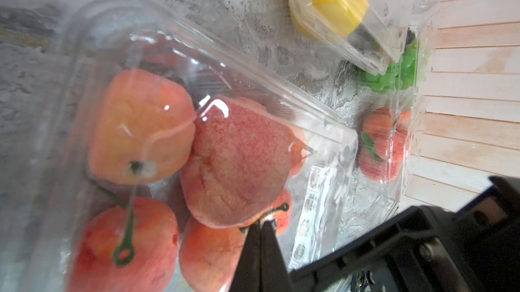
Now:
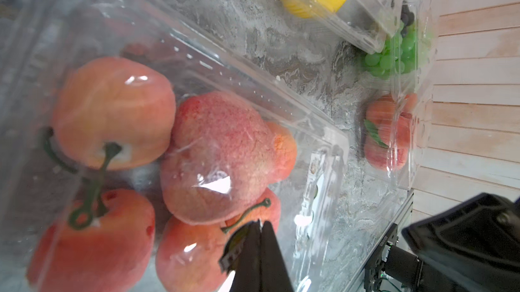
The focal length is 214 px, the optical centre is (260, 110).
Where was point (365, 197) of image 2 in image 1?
[357, 205]
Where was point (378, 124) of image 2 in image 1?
[374, 138]
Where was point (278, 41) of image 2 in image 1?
[287, 59]
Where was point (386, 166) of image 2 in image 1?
[380, 178]
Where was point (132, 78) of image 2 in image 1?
moved
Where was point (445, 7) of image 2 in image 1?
[439, 21]
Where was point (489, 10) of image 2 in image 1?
[480, 27]
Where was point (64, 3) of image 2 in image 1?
[87, 29]
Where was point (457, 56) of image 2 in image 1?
[448, 70]
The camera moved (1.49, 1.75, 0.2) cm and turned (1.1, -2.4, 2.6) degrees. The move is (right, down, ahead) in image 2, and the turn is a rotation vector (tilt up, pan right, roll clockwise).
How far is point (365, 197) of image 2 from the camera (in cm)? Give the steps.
Same point in image 1: (357, 205)
Lens distortion: small, but non-square pixels can throw off triangulation
Depth: about 39.2 cm
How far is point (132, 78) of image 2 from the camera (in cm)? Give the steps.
Same point in image 1: it moved, so can't triangulate
Depth: about 8.3 cm
